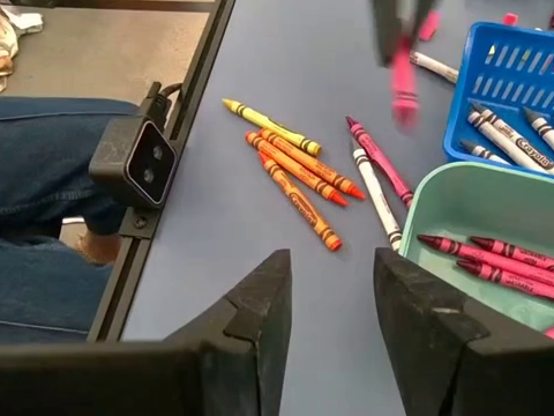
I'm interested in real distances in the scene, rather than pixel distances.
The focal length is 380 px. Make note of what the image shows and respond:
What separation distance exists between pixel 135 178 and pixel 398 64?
0.162 m

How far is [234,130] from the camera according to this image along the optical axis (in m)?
0.296

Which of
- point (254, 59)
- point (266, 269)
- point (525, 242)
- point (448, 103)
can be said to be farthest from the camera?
point (254, 59)

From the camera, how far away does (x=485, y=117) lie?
260 millimetres

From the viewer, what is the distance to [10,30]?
1762mm

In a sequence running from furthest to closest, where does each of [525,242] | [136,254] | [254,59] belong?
1. [254,59]
2. [136,254]
3. [525,242]

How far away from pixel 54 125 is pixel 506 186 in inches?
16.13

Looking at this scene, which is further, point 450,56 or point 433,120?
point 450,56

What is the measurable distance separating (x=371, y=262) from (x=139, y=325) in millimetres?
150

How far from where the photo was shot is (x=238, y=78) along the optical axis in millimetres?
321

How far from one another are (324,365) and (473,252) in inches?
4.34

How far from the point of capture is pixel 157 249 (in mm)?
260

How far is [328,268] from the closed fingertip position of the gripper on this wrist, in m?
0.132

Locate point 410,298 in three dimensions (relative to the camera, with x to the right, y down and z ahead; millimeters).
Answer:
(28, 19, 78)

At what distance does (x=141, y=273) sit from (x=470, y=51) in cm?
25.4

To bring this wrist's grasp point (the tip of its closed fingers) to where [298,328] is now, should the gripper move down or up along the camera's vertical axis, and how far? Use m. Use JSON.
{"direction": "down", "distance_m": 0.053}

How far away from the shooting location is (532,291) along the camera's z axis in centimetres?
20.7

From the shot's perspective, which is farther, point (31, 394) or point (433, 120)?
point (433, 120)

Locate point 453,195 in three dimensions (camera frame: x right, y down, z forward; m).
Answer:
(0.099, -0.007, 0.206)

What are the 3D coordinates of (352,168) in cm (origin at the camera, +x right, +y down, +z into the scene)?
(5.4, -2.8, 26.7)

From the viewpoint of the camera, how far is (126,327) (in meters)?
0.239

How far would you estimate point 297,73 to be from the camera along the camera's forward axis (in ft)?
1.034

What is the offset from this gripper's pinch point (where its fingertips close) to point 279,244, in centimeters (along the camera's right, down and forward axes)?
(-1.5, 0.5, 14.1)

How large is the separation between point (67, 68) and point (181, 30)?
0.509m

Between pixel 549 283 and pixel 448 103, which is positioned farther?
pixel 448 103

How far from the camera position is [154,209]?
26.2 cm

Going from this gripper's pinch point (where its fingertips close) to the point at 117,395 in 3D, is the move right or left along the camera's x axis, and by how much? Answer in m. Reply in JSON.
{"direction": "left", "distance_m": 0.033}
